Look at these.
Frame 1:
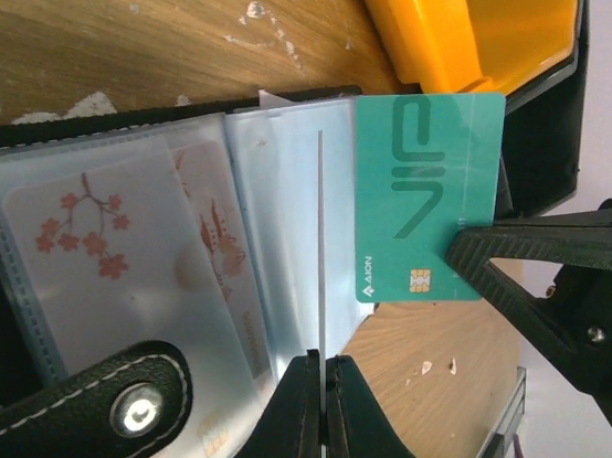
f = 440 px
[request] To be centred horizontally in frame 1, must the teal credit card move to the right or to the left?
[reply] left
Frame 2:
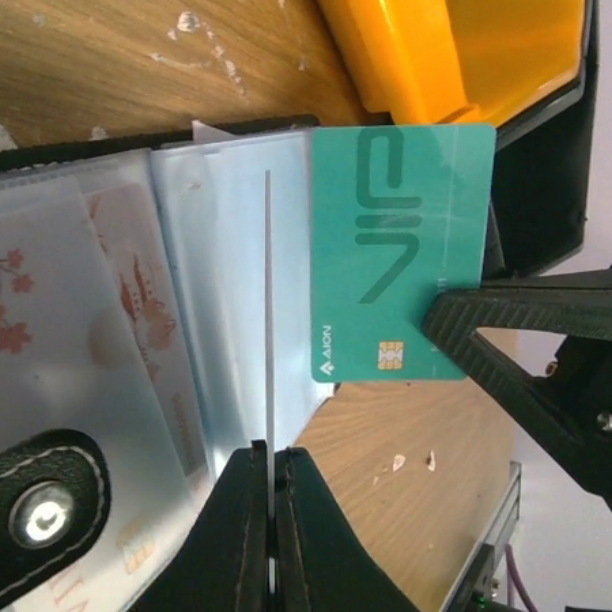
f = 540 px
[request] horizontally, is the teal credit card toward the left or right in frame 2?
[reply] right
